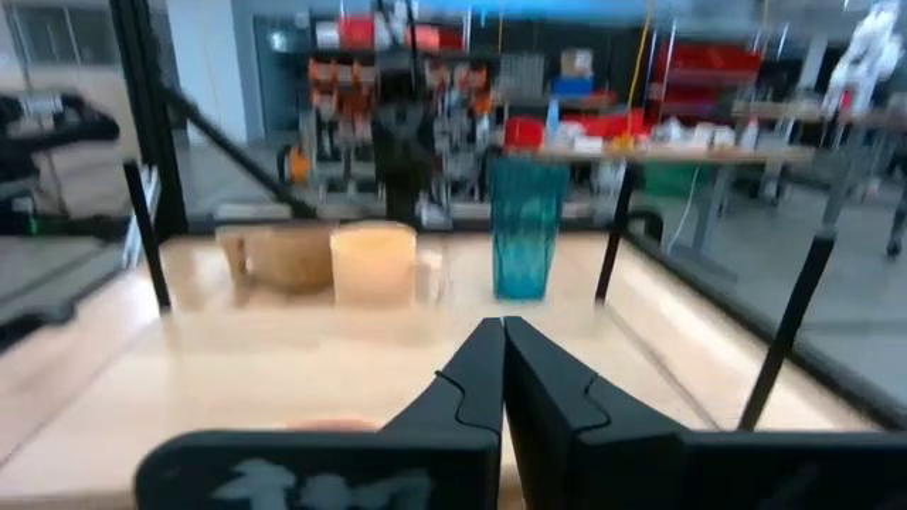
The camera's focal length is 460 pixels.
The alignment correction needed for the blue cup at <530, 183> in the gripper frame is 67 millimeters right and 42 millimeters down.
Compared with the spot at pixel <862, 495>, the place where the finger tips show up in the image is higher.
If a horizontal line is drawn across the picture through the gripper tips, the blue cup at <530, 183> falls above it.
